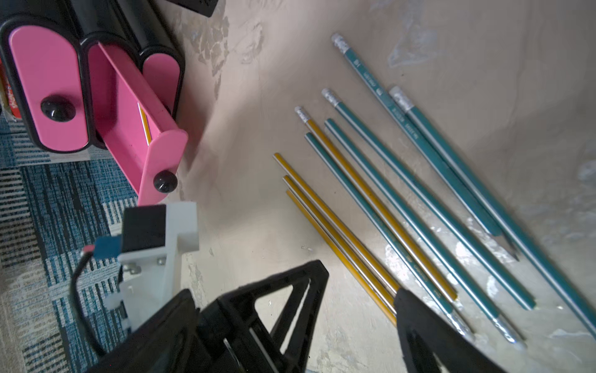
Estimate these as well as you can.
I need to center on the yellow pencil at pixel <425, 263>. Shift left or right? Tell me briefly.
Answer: Hmm, right.
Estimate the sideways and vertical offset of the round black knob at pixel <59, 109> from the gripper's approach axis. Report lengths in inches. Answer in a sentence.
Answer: Shift 12.1 inches left and 1.9 inches up.
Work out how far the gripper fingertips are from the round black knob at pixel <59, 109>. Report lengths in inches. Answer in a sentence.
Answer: It measures 14.9 inches.
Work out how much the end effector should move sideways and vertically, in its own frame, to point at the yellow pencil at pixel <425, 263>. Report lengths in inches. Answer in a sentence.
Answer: It's 3.7 inches right and 1.1 inches down.
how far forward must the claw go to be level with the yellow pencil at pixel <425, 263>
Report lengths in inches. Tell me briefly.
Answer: 2.0 inches.
